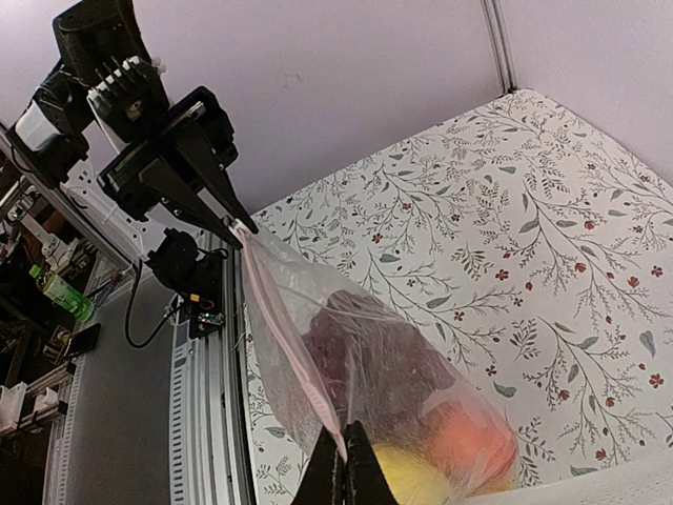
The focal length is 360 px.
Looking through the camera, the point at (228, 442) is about 17 in away.
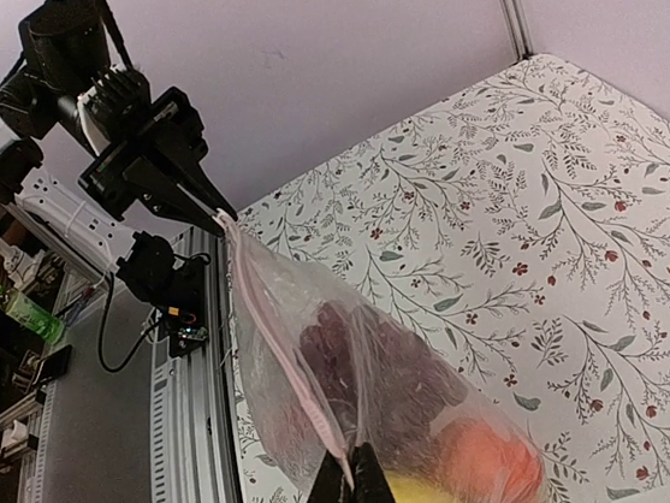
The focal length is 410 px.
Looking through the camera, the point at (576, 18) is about 20 in away.
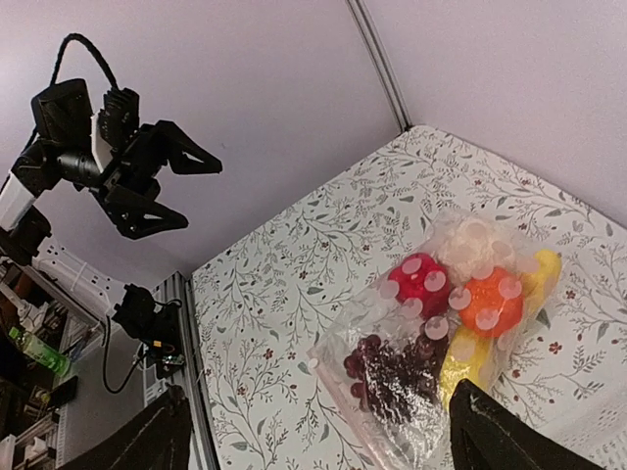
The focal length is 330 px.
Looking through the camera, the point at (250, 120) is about 28 in away.
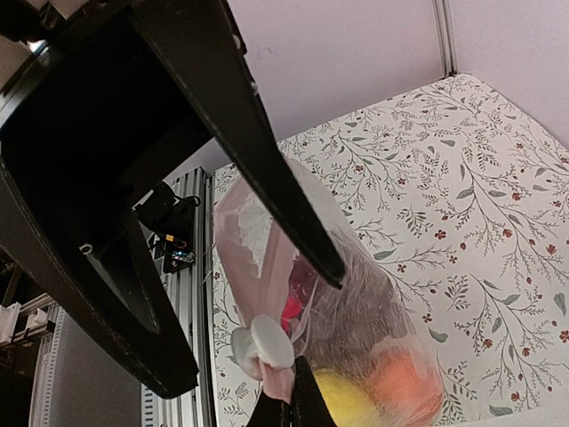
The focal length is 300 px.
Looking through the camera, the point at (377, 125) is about 24 in away.
